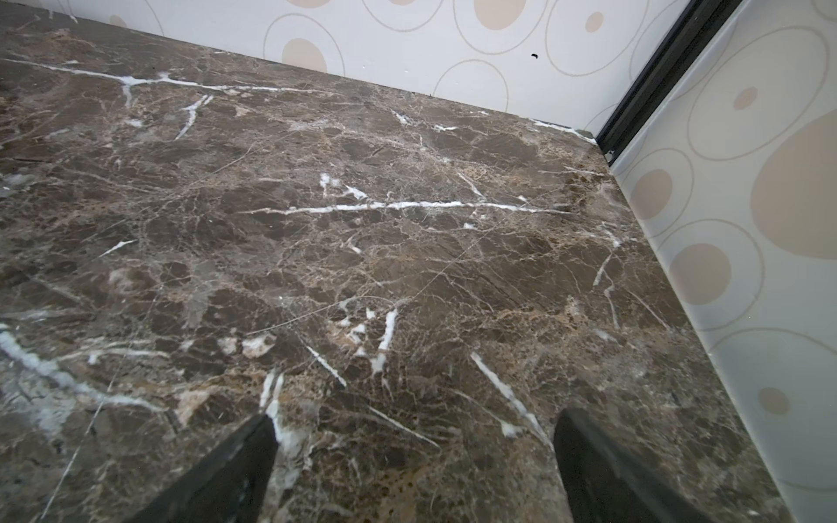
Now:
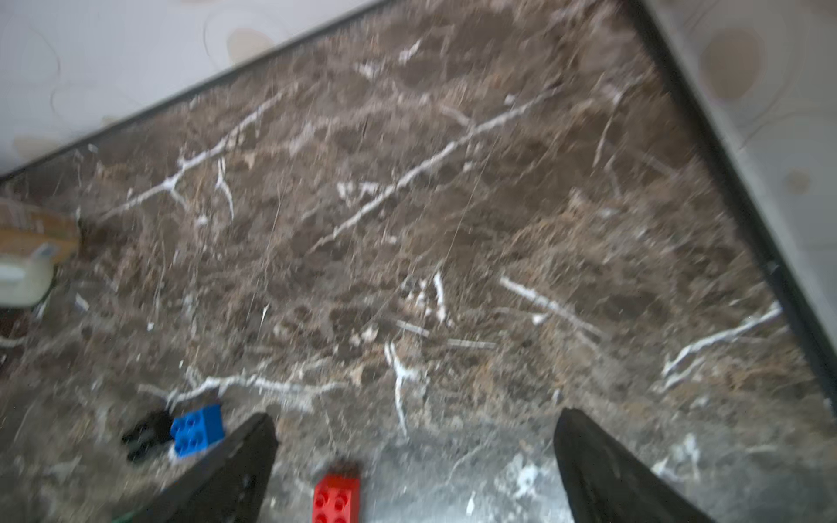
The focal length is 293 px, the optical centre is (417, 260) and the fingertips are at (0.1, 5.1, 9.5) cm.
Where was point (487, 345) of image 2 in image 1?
[426, 441]
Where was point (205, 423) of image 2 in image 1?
out of view
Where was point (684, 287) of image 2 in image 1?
[692, 464]
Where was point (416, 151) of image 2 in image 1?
[421, 190]
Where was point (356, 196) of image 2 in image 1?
[337, 193]
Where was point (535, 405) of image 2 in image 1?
out of view
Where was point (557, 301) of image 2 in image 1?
[536, 416]
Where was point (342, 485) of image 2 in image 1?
out of view
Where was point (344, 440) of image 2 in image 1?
out of view
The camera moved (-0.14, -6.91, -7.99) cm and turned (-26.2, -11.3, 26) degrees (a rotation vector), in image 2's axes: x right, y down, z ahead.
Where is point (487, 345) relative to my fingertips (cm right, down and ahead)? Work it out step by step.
Same point in image 1: (426, 441)
Lens distortion: small
Corrected for the turn = (426, 441) rotated by (26.2, 11.3, -26) degrees = (522, 264)
Parallax in y = 264 - 345 = -81 px
Pixels from centre = 264 - 260 = 4 px
Depth = (focal length * move down - pixels from centre * move ahead) / parallax = (293 * (-6.91) - 4 * (-7.99)) / (-81) = (-2024.63 - (-31.96)) / (-81) = -1992.67 / (-81) = 24.6 cm
Right of the camera ≈ 5.9 cm
Down from the camera ≈ 6.7 cm
From the fingertips = (right, down, depth) - fingertips = (5.9, 6.7, 24.6) - (0.1, 5.1, 9.5) = (5.8, 1.6, 15.1) cm
If I closed now, would that point be between the fingertips? no
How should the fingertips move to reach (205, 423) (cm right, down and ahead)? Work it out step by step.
Same point in image 1: out of view, so can't triangulate
Depth ≈ 26.2 cm
Right of the camera ≈ -19.1 cm
Down from the camera ≈ 13.7 cm
From the fingertips = (right, down, depth) - fingertips = (-19.1, 13.7, 26.2) - (0.1, 5.1, 9.5) = (-19.2, 8.6, 16.7) cm
If I closed now, would that point be between the fingertips? no
